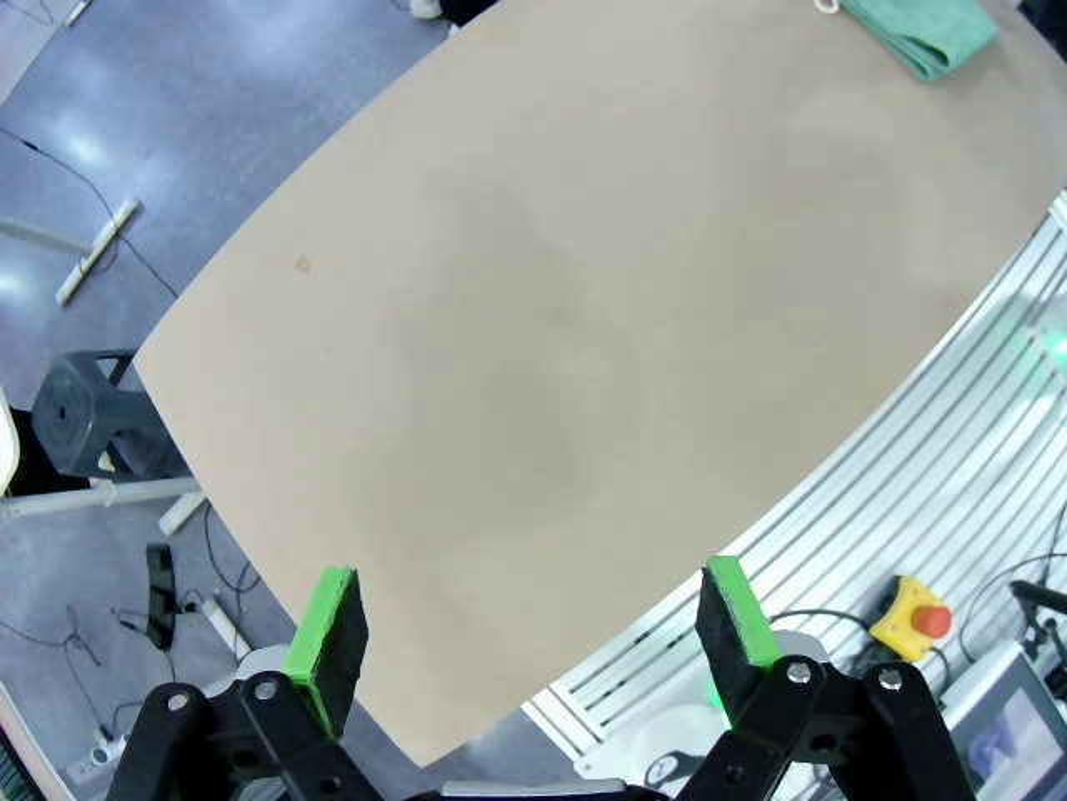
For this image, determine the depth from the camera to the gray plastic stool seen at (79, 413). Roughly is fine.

Around 49 inches

